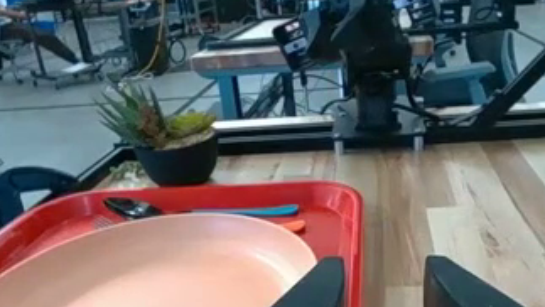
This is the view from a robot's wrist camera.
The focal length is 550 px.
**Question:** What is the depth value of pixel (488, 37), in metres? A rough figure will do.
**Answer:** 2.0

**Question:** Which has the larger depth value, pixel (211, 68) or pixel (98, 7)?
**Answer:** pixel (98, 7)

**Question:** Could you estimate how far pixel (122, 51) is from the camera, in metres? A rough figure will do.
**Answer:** 5.6

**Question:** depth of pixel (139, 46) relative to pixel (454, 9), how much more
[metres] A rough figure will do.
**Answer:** 3.5

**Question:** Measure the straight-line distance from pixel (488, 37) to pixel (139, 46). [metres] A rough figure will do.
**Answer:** 4.0

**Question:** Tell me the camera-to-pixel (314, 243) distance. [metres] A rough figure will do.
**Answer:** 0.5

